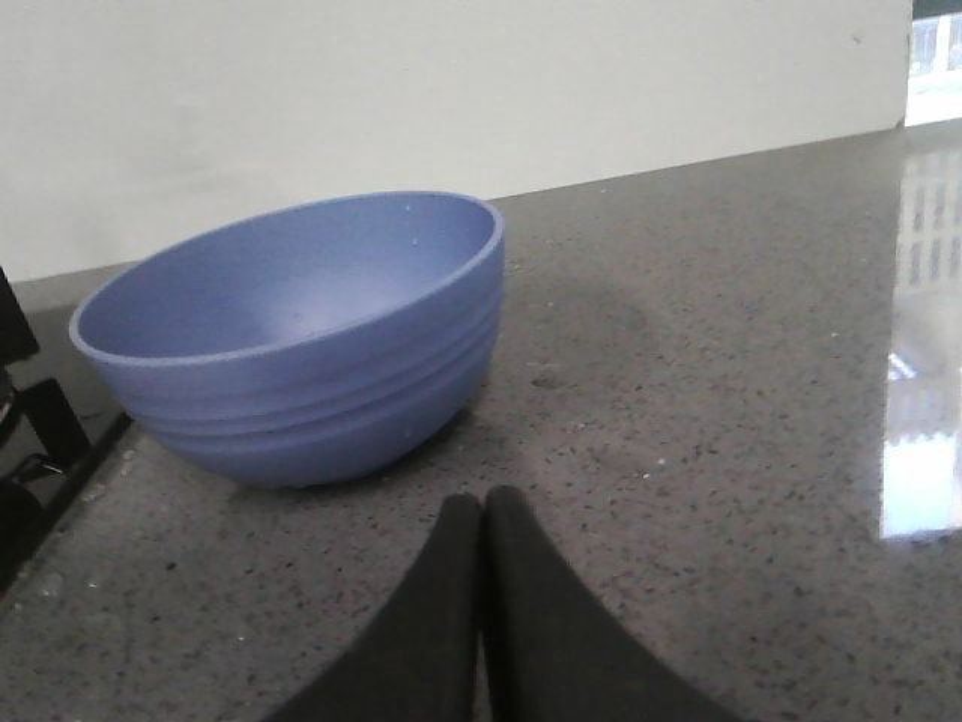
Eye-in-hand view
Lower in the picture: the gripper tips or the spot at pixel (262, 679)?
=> the spot at pixel (262, 679)
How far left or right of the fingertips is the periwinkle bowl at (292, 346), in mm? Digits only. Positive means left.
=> +50
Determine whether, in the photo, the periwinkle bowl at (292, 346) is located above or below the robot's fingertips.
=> above
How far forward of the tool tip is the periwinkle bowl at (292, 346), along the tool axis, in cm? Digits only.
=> 8.1
